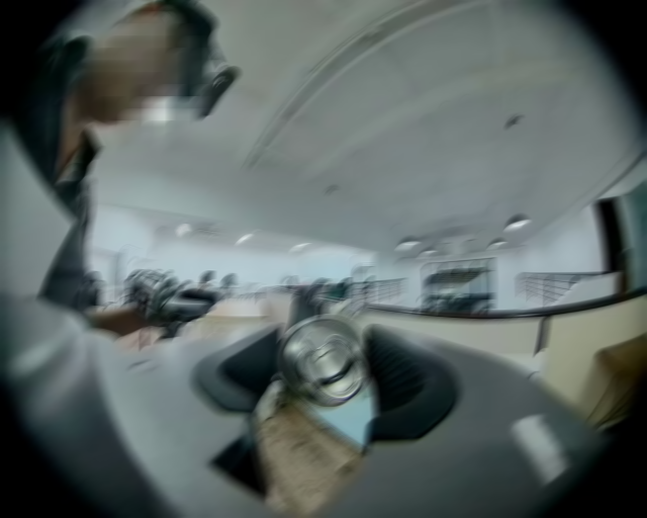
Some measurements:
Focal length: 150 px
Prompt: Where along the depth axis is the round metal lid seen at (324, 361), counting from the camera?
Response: 0.08m

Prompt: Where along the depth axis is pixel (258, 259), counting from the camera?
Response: 5.59m

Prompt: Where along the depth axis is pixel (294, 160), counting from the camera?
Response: 2.68m

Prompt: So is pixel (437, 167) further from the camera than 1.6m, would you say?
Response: Yes

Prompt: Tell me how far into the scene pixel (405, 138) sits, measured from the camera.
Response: 2.05m

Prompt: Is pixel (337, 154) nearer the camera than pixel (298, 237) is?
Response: Yes

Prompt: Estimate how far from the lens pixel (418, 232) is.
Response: 5.44m

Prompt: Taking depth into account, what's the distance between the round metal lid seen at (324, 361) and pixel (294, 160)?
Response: 3.26m

